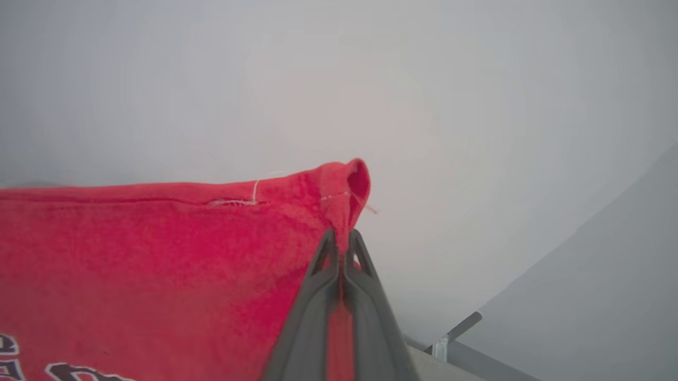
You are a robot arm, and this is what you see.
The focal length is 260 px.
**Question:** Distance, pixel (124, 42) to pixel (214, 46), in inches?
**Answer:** Straight line: 6.0 in.

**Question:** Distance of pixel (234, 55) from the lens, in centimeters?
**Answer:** Somewhere near 35.1 cm.

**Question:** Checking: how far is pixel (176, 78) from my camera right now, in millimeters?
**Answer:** Maybe 390 mm.

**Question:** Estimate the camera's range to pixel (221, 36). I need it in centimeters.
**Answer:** 33.5 cm or so.

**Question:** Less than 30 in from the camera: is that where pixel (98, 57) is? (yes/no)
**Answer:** yes

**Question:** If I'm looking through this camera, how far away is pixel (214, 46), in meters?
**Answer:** Depth: 0.346 m.

